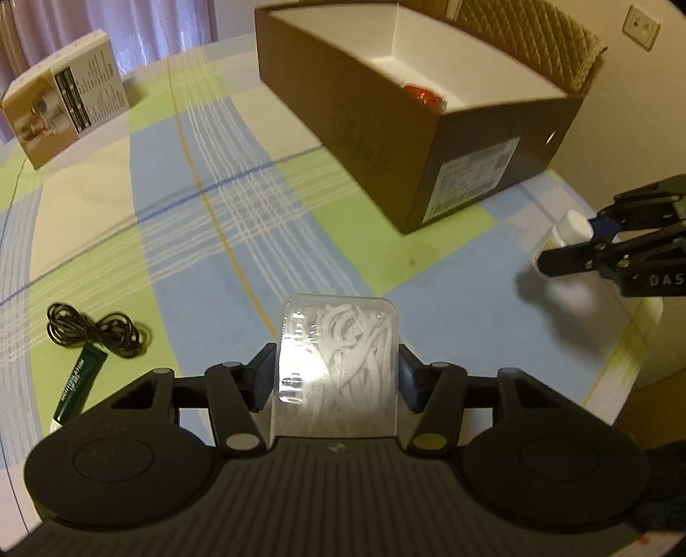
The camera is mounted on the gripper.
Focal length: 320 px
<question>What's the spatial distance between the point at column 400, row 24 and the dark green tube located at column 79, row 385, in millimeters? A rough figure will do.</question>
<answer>624</answer>
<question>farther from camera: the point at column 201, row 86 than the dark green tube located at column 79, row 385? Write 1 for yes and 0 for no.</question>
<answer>1</answer>
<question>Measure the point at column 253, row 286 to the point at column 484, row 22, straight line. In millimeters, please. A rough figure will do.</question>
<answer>866</answer>
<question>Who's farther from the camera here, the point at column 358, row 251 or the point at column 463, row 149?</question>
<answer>point at column 358, row 251</answer>
